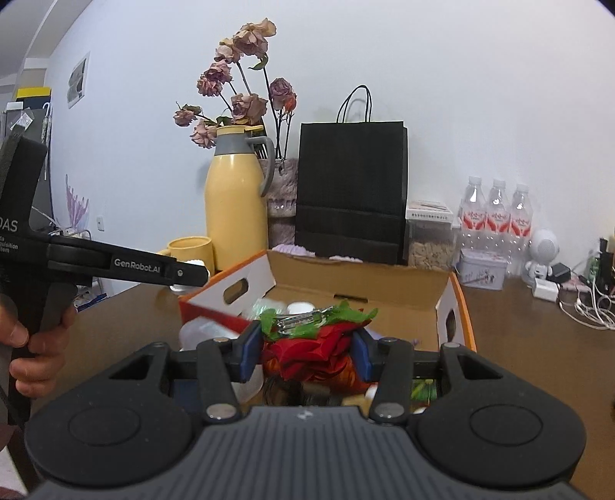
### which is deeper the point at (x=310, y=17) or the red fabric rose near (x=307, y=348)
point at (x=310, y=17)

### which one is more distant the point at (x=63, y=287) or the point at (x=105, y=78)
point at (x=105, y=78)

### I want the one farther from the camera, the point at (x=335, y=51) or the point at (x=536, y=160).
point at (x=335, y=51)

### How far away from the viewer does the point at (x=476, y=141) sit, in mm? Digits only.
550

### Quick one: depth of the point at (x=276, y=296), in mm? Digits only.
486

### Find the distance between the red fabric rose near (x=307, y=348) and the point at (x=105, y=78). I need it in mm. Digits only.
1797

